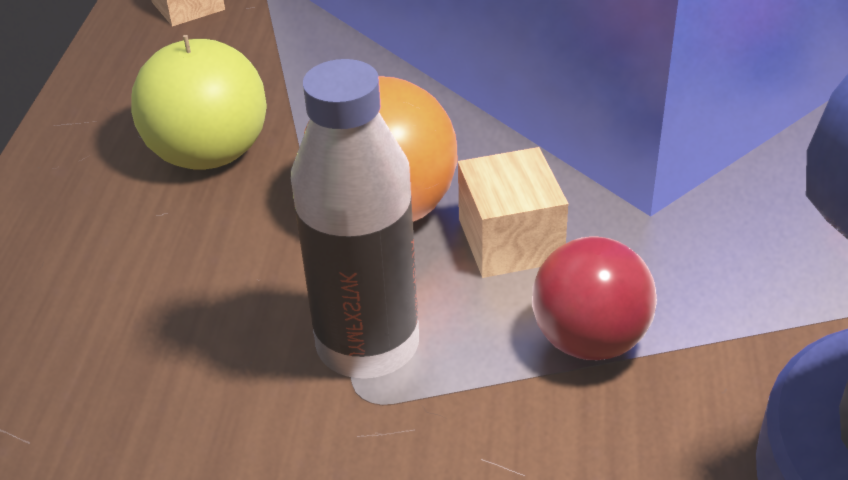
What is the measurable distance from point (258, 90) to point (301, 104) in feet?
0.223

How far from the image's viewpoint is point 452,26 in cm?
66.5

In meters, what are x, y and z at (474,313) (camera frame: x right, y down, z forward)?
(0.025, 0.036, 0.553)

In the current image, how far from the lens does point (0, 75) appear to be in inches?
88.96

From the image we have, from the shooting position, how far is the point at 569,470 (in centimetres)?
48.3

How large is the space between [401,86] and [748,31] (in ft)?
0.585

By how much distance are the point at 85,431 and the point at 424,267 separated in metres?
0.184

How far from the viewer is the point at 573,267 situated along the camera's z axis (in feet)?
1.631

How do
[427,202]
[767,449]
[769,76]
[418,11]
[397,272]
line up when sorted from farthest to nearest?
1. [418,11]
2. [769,76]
3. [427,202]
4. [397,272]
5. [767,449]

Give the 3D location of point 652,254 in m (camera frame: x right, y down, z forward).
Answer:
(0.118, 0.007, 0.580)

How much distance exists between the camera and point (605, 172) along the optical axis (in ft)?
2.018

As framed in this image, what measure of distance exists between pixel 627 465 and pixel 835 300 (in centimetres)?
14.9

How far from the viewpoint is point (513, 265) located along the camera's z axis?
0.571 m

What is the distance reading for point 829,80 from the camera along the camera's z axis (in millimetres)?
662

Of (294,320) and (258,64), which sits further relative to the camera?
(258,64)

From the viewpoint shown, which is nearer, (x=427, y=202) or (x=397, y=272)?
(x=397, y=272)

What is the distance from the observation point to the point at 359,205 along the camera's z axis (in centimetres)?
45.5
